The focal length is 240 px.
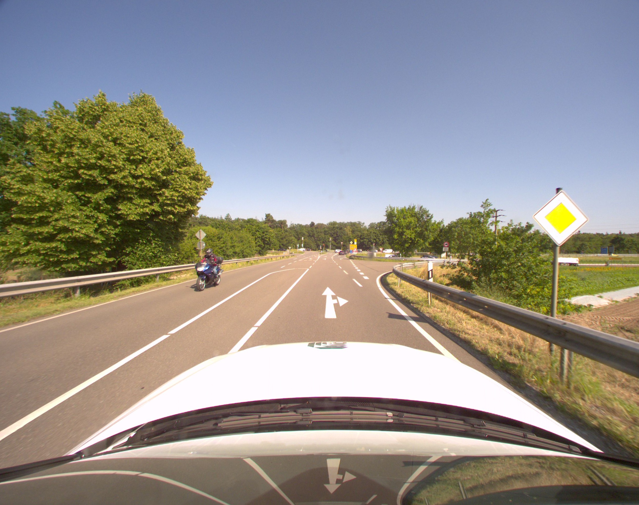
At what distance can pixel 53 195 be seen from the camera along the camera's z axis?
9781 mm

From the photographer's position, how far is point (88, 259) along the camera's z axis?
1169 cm

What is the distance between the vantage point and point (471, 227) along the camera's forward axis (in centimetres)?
1136

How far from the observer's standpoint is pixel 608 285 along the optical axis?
1132 inches

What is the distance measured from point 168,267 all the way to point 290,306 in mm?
8700

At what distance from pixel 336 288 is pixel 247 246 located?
150 feet

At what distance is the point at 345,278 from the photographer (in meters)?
14.1

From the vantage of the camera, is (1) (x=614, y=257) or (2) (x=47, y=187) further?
(1) (x=614, y=257)

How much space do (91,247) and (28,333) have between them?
9.13m

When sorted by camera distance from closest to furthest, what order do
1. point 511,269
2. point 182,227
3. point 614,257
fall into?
point 511,269
point 182,227
point 614,257

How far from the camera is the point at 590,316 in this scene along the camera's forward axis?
1660 cm

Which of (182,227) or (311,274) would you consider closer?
(311,274)

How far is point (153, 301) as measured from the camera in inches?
299

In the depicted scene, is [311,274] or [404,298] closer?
[404,298]

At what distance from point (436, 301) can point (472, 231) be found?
15.0 ft

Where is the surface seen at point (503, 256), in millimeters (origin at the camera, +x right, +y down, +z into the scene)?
(7602, 234, 10110)

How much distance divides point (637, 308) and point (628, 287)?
16.2 meters

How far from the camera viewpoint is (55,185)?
11027 millimetres

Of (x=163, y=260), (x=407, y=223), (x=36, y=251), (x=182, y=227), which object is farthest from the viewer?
(x=407, y=223)

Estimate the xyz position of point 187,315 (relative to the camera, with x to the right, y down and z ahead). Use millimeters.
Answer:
(-3321, 1558, 5809)

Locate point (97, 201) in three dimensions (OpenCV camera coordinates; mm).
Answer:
(-10378, -2234, 10928)

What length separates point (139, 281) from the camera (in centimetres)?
1340

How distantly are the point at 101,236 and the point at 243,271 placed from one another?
8910mm
